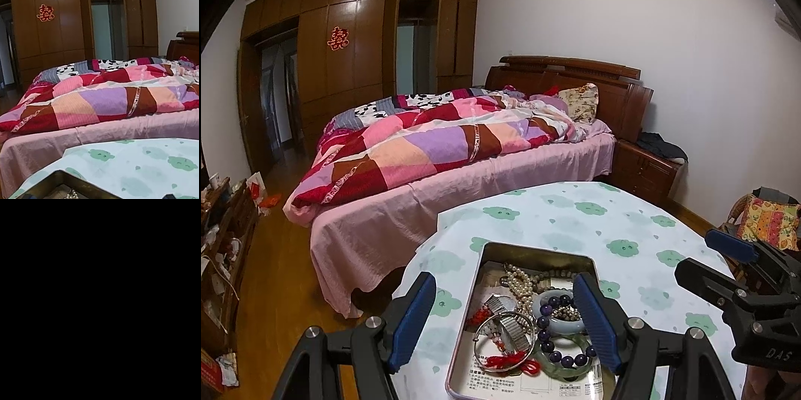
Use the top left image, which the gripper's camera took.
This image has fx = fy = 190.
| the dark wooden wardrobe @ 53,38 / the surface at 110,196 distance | 3.25 metres |
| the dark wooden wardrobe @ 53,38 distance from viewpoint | 3.16 metres |
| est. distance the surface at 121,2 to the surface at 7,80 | 3.32 metres |
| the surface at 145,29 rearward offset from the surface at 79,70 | 1.41 metres |
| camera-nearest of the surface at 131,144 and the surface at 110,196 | The surface at 110,196 |
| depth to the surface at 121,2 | 3.25 metres |
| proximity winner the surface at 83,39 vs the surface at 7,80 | The surface at 83,39 |
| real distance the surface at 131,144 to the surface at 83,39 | 3.09 metres |
